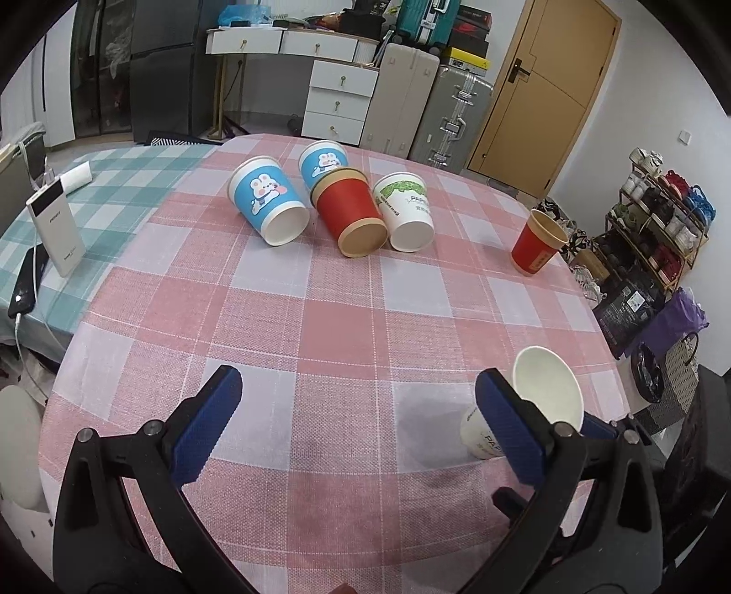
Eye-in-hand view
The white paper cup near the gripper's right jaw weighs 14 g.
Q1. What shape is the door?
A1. The door is rectangular.

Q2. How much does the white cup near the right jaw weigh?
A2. The white cup near the right jaw weighs 14 g.

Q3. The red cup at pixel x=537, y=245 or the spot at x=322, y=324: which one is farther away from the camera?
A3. the red cup at pixel x=537, y=245

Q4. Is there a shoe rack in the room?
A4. Yes, there is.

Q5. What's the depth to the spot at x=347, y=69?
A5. about 152.9 cm

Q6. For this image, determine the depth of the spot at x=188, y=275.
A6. about 26.1 cm

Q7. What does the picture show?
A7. A gripper reaches over a checked table with several paper cups on it, in a room with suitcases, drawers, a door and a shoe rack.

